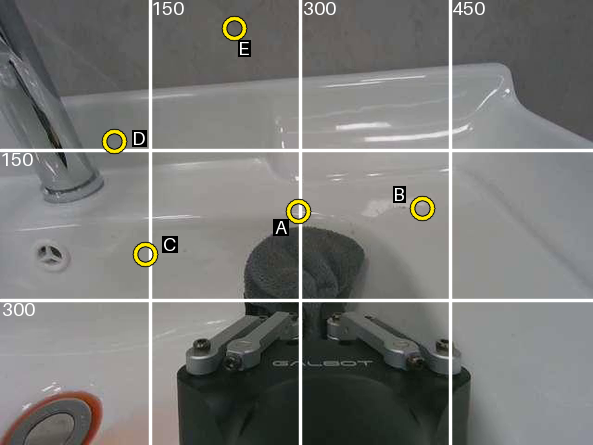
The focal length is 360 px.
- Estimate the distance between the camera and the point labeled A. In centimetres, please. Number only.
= 28.8
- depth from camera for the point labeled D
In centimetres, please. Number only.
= 34.6
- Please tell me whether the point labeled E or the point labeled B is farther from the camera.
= point labeled E
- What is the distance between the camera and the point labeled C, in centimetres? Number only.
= 29.7
